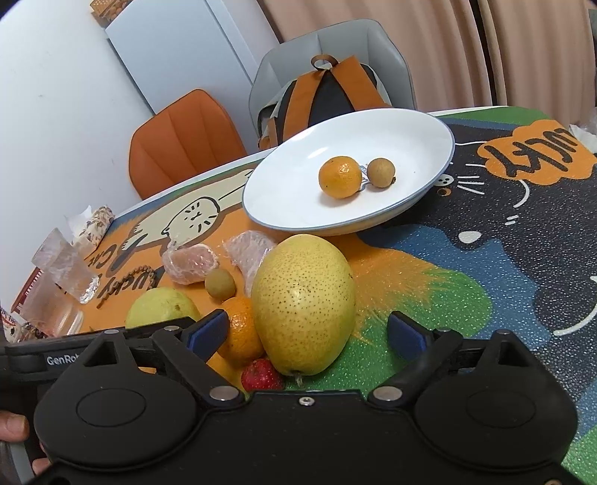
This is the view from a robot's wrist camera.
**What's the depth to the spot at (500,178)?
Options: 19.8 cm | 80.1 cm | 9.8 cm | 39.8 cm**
19.8 cm

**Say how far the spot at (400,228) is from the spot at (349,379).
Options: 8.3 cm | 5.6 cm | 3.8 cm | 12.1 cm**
12.1 cm

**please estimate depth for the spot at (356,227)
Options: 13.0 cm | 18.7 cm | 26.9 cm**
18.7 cm

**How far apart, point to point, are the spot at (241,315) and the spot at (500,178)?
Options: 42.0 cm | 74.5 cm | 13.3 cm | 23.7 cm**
23.7 cm

